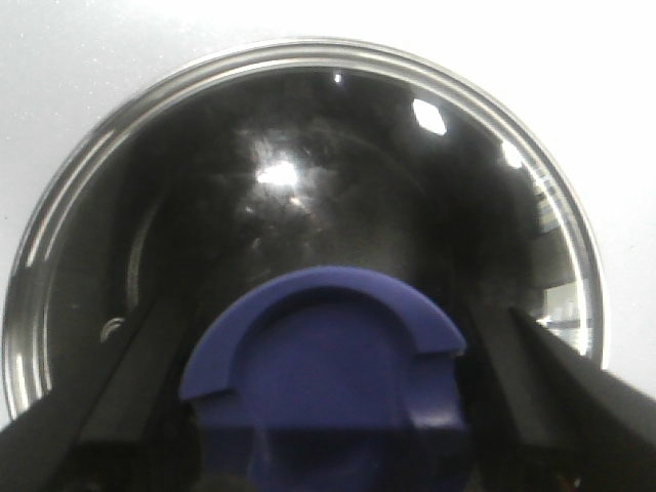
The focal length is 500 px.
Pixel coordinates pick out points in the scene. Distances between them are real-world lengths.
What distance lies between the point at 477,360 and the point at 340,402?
0.087 feet

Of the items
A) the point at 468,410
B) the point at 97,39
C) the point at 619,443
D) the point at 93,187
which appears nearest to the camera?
the point at 619,443

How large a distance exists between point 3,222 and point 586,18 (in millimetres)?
279

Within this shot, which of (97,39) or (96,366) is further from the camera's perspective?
(97,39)

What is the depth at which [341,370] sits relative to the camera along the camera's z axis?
9.0 centimetres

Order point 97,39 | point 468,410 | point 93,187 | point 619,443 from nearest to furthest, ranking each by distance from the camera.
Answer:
1. point 619,443
2. point 468,410
3. point 93,187
4. point 97,39

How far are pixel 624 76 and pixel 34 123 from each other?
10.62 inches

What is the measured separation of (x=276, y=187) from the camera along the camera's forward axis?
8.57 inches

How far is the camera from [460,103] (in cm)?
21.2

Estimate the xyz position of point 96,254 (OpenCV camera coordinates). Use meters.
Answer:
(-0.085, 0.012, 0.185)

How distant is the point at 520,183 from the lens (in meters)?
0.22

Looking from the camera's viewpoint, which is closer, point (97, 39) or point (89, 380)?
point (89, 380)

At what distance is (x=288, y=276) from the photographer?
0.297ft

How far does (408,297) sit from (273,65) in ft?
0.44

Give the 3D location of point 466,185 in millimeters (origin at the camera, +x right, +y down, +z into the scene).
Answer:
(62, -17, 225)

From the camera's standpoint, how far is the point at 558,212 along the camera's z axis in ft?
0.73

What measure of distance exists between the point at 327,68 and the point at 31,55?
0.13 m

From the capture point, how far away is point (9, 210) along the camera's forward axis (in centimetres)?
22.0

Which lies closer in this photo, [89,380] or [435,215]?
[89,380]

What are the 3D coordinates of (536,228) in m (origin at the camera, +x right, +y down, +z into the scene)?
(0.093, 0.002, 0.225)

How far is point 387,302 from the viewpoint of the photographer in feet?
0.30

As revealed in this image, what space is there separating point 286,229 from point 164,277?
0.06 m

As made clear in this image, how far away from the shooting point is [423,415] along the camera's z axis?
87mm
